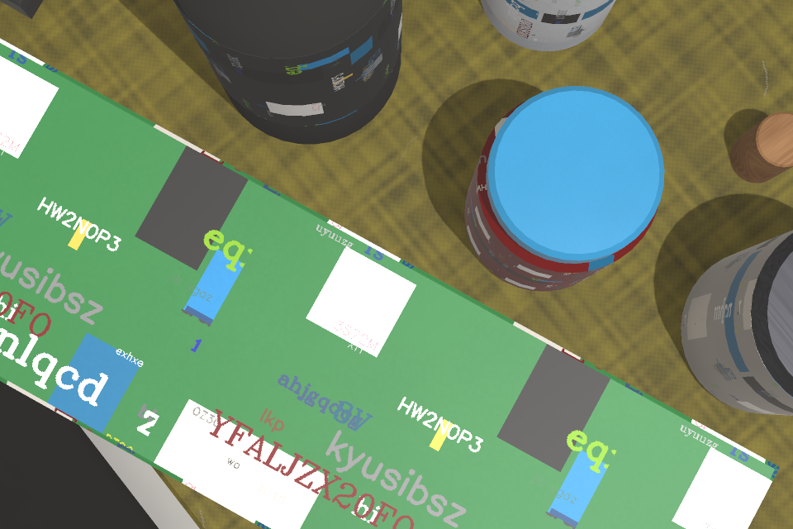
Along the camera's viewing axis, the jar located at column 563, row 188 is 462 millimetres out.
The depth of the cylinder located at column 764, row 149 is 536 millimetres.
From pixel column 220, row 69 to the cylinder located at column 764, row 149 it is 208 millimetres.
Seen from the camera, pixel column 757, row 400 lies at a depth of 504 millimetres.
